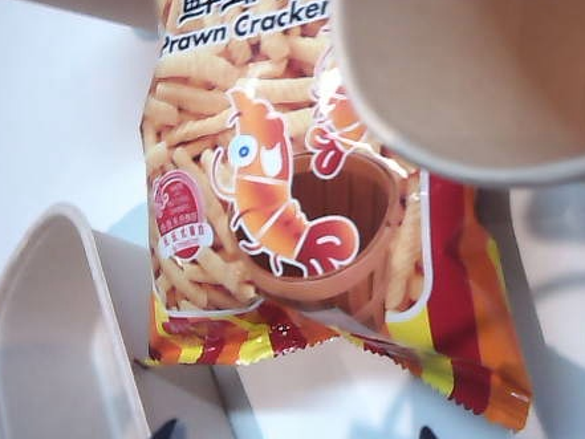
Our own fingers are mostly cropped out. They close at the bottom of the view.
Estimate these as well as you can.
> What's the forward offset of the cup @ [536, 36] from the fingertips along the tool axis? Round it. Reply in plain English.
I'd say 8 centimeters.
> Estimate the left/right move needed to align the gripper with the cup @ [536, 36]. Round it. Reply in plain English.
That's 5 centimeters to the right.
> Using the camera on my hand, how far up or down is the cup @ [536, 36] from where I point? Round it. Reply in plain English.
Nudge it 4 centimeters up.
